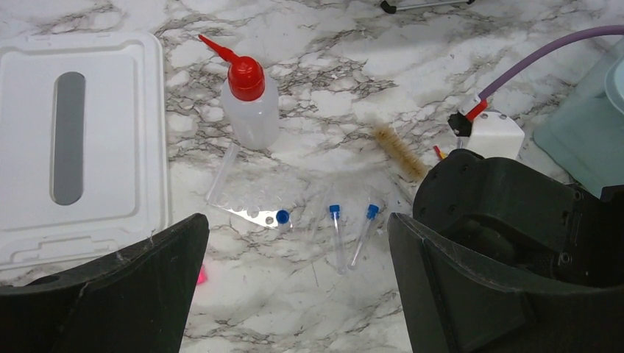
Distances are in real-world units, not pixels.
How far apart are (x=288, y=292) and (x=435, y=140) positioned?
10.98 inches

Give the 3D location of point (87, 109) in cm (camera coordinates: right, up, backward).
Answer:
(-28.1, 8.7, -38.8)

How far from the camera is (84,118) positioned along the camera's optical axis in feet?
1.265

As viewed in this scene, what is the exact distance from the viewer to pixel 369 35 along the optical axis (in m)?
0.469

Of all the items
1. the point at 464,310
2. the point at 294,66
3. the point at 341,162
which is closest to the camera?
the point at 464,310

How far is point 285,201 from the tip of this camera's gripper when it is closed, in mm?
252

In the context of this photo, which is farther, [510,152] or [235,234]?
[235,234]

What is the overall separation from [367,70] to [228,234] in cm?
29.4

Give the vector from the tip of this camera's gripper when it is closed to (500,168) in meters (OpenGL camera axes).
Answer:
(0.106, 0.025, -0.020)

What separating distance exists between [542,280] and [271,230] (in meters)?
0.336

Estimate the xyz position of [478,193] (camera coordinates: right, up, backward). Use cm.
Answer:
(8.8, -0.7, -17.1)

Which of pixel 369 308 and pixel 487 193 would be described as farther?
pixel 369 308

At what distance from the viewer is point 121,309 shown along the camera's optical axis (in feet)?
0.262

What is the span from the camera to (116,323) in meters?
0.078

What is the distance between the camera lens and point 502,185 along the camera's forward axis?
0.165m

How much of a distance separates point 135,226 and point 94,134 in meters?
0.126

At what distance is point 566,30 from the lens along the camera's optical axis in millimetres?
506

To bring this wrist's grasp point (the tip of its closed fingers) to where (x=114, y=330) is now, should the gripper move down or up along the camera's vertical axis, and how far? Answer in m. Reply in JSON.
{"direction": "down", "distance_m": 0.018}

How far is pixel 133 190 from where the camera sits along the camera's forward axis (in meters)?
0.371

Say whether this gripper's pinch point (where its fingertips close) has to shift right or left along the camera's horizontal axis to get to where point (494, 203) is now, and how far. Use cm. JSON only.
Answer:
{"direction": "right", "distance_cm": 10.0}

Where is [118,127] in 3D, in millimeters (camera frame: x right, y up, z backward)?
(-241, 64, -386)

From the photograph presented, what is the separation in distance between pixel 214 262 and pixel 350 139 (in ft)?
0.757

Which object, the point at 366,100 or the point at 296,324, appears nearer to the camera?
the point at 296,324

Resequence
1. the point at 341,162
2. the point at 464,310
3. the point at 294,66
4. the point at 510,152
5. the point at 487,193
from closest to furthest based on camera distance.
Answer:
1. the point at 464,310
2. the point at 487,193
3. the point at 510,152
4. the point at 341,162
5. the point at 294,66

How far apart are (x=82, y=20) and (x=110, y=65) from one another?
9.6cm

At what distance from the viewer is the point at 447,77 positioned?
1.524 ft

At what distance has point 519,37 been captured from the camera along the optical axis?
49.4cm
